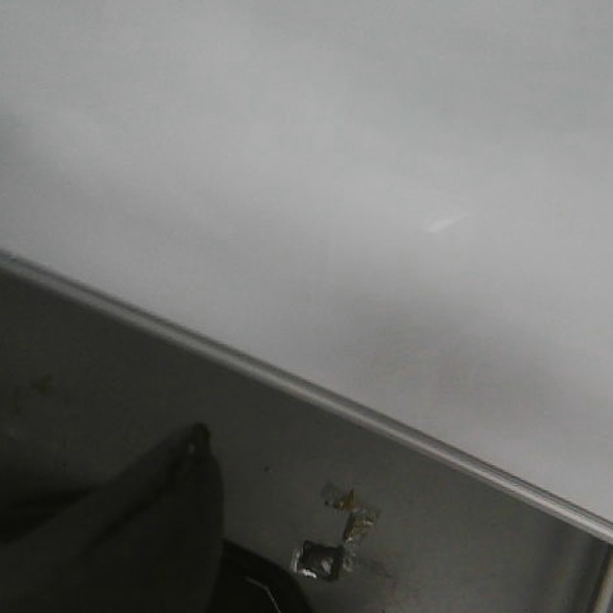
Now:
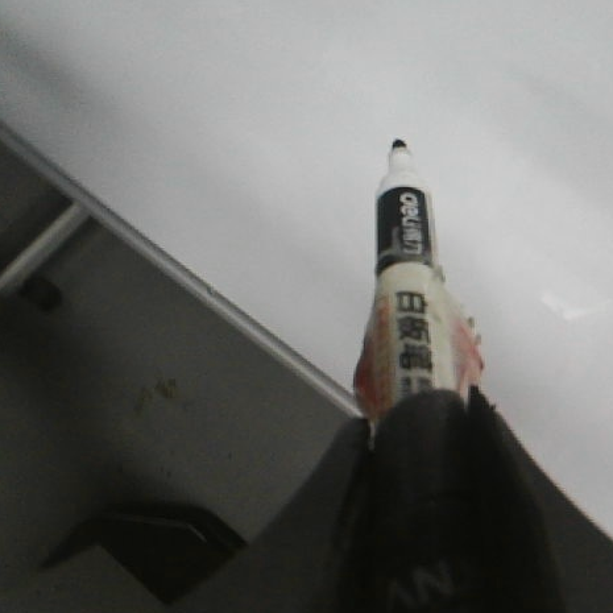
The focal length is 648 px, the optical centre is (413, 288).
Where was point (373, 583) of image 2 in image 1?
on the gripper
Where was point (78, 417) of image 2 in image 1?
out of view
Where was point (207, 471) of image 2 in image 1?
[106, 455]
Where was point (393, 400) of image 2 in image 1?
moved
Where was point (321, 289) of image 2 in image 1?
[118, 216]
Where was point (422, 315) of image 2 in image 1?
moved
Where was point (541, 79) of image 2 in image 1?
out of view
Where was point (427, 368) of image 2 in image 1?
moved
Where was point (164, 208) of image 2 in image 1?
out of view
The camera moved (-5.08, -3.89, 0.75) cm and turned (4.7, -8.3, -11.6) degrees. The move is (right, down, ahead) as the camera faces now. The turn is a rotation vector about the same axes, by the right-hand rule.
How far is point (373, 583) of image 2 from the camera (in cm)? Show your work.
In image 1: it moves with the camera, so can't triangulate
Depth by eye ≈ 6.7 cm
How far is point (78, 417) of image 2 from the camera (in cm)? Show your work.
In image 1: out of view, so can't triangulate
Depth by eye ≈ 116.2 cm
